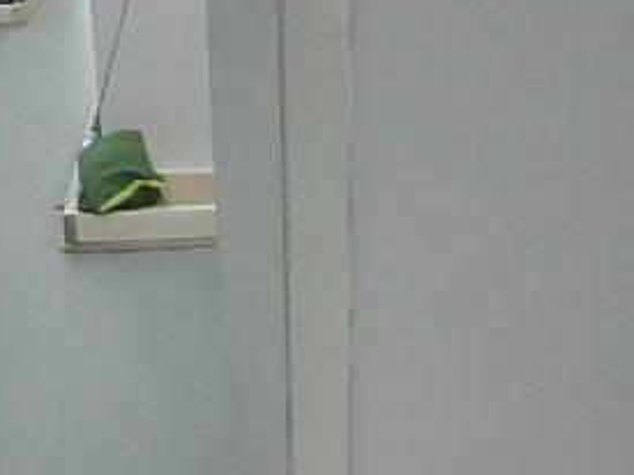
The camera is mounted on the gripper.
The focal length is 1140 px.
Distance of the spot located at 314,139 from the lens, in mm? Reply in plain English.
It's roughly 505 millimetres from the lens.
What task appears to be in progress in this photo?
Unclear; no manipulation is visible.
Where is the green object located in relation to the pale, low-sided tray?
The green object is resting in the pale, low-sided tray, towards its left end.
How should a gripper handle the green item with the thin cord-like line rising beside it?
It should grasp the green item gently by its body and take care not to snag the thin line beside it.
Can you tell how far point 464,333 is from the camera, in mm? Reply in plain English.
I'd say 562 millimetres.
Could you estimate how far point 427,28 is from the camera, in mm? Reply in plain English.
About 504 millimetres.
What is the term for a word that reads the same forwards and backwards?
Such a word is called a palindrome.
